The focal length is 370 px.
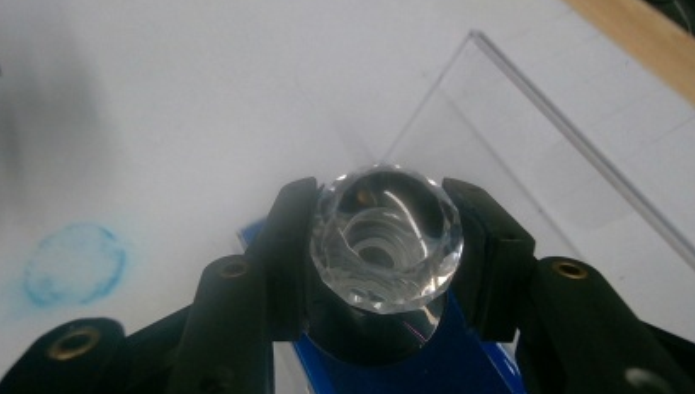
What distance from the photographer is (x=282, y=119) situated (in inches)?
9.30

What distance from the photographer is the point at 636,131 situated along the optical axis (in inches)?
9.67

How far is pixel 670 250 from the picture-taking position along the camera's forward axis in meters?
0.21

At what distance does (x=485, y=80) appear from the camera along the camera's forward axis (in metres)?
0.26

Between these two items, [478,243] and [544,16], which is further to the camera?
[544,16]

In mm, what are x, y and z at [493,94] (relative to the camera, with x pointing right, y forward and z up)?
(101, 254, 71)

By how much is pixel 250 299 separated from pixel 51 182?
213 millimetres

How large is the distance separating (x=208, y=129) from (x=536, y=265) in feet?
0.69

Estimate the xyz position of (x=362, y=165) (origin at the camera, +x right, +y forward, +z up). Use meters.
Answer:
(0.009, 0.224, 0.019)

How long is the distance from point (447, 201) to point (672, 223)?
21.2cm

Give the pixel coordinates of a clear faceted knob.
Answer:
(384, 238)

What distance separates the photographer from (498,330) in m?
0.08

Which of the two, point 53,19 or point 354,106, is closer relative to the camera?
point 354,106

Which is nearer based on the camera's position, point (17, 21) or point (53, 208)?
point (53, 208)

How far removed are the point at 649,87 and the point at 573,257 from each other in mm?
159

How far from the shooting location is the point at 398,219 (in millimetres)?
86

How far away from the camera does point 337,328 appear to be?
9.1 centimetres

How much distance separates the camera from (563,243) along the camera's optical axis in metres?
0.21
